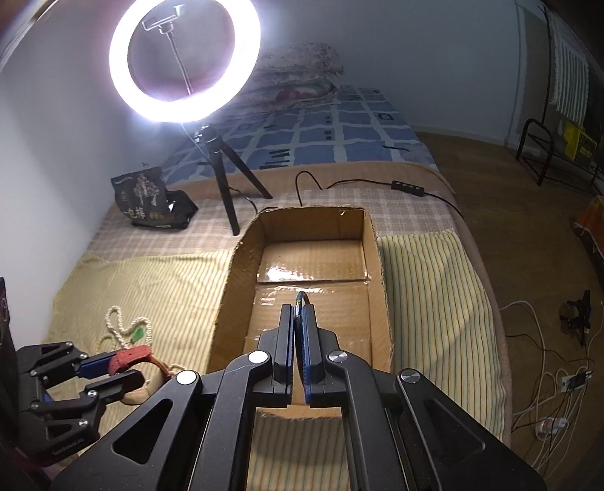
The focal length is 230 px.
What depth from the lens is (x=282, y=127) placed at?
0.792 m

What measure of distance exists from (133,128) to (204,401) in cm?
99.1

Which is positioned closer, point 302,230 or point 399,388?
point 399,388

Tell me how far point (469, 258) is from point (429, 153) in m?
0.376

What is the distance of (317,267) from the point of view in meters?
0.328

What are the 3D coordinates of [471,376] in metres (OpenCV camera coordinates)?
(0.208, 0.150, 0.188)

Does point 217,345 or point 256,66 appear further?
point 256,66

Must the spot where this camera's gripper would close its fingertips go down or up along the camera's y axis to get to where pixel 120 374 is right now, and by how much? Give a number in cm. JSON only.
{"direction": "down", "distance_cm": 5.6}

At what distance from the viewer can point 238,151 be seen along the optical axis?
2.308ft

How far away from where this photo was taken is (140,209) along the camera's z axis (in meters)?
0.448

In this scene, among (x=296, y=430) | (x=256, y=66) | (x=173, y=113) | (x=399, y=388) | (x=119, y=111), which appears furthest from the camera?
(x=256, y=66)

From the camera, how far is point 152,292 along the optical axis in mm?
356

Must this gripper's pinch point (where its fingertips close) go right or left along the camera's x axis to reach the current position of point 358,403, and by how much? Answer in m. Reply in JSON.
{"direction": "right", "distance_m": 0.017}

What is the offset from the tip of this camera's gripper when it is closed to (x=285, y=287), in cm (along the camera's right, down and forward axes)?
(-1.7, 1.4, 18.7)

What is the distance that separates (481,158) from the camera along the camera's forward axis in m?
1.062

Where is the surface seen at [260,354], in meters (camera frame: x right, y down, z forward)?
(-0.014, 0.039, 0.080)

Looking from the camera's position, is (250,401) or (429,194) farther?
(429,194)

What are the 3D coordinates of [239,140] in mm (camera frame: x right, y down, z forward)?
(-213, -408, 771)

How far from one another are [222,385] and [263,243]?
307 mm

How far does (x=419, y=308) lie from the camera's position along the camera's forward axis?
261 millimetres

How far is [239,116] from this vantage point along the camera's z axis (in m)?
0.972

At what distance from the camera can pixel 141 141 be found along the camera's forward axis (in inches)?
27.63

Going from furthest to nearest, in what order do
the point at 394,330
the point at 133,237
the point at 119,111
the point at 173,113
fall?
the point at 119,111 > the point at 133,237 > the point at 173,113 > the point at 394,330

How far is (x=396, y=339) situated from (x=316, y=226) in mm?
195

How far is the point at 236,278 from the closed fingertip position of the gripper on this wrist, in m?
0.174

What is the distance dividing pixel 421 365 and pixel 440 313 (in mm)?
74

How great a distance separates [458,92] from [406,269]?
5.311 feet
